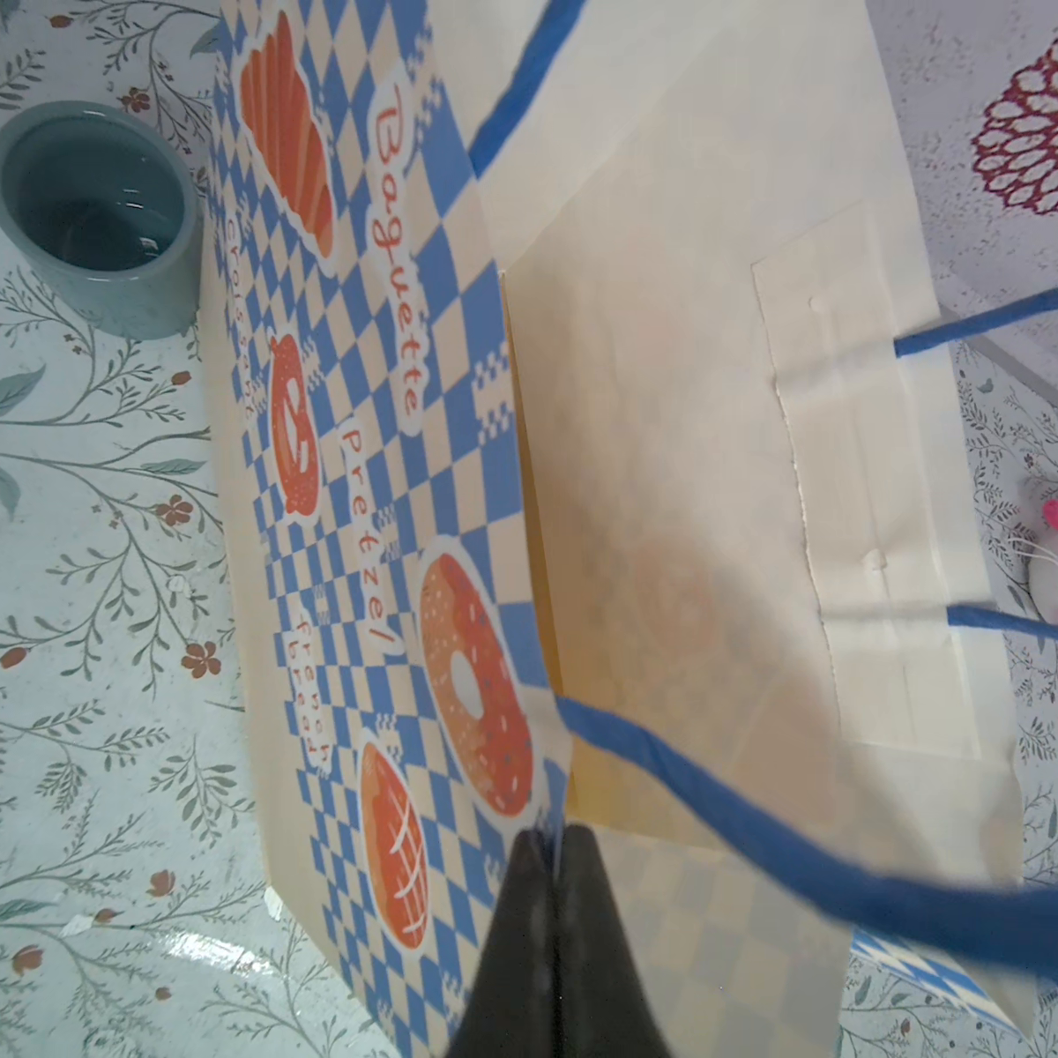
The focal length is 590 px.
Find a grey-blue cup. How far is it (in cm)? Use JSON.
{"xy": [89, 182], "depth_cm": 29.0}
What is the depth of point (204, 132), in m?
0.344
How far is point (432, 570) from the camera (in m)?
0.111
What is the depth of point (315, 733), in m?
0.200
